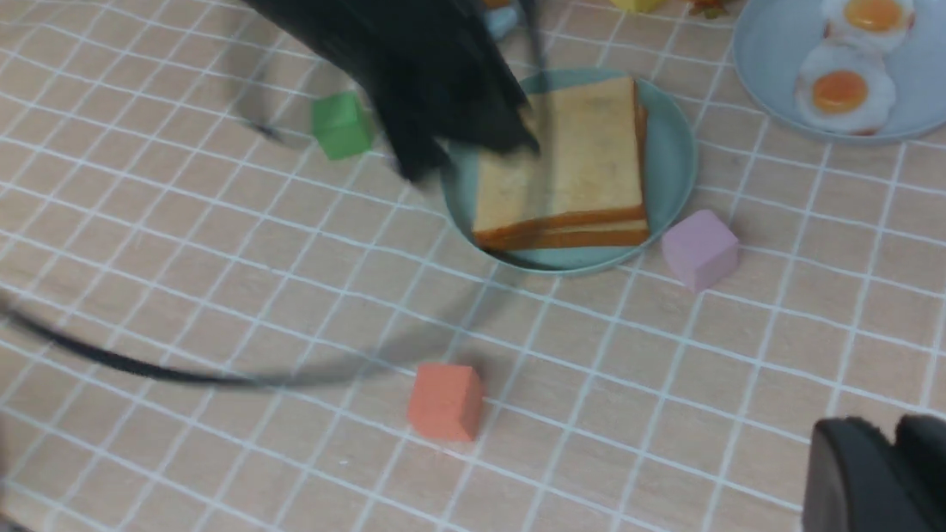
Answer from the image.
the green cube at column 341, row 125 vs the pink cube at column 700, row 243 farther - the green cube
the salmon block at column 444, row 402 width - 44 mm
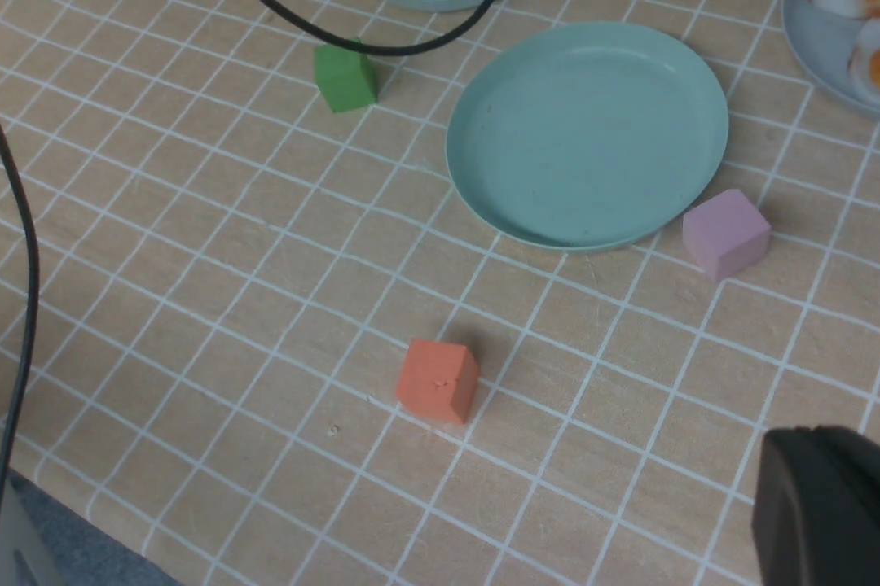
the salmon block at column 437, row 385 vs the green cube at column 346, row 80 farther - the green cube
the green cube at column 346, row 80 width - 42 mm
